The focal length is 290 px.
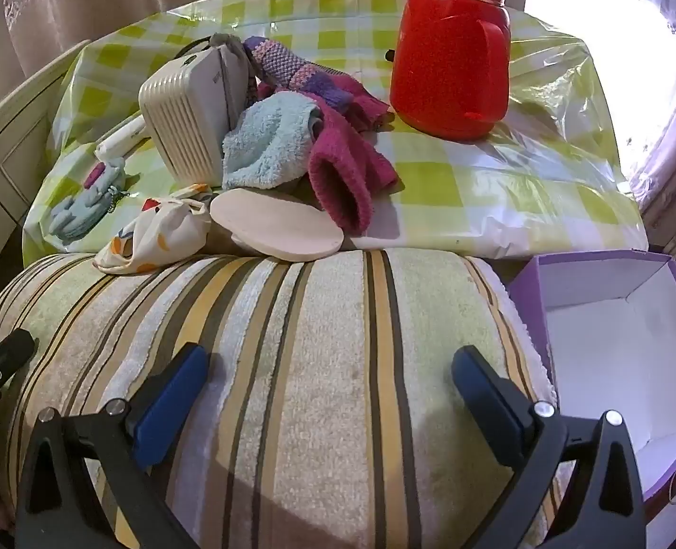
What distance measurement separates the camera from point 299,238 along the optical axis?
0.591 ft

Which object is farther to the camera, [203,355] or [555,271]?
[555,271]

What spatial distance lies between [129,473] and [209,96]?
235 millimetres

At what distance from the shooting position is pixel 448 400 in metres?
0.094

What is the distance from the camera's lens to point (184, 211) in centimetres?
16.7

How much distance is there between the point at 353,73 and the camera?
1.260ft

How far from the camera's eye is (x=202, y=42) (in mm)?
183

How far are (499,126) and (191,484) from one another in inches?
16.99

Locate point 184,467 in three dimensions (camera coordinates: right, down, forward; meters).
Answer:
(-0.049, 0.063, 0.070)

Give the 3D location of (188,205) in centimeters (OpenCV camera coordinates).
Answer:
(-10.0, -4.6, 17.4)

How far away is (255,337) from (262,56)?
253 mm

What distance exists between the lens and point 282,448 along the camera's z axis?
8.1 centimetres

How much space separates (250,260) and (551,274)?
232 millimetres

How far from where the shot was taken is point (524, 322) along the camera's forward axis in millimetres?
181

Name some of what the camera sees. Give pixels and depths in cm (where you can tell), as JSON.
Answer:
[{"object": "checked tablecloth", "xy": [493, 179], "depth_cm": 24.7}, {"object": "open purple box", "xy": [612, 336]}, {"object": "light-blue fuzzy sock", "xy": [270, 148], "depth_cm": 18.9}, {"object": "pale insole", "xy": [279, 231], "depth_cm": 18.0}, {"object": "red thermos jug", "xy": [455, 56], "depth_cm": 20.2}, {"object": "printed cloth pouch", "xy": [160, 231], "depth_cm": 15.4}]

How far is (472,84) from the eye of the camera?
0.218 meters

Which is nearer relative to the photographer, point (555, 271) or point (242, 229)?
point (242, 229)

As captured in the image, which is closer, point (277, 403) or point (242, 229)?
point (277, 403)
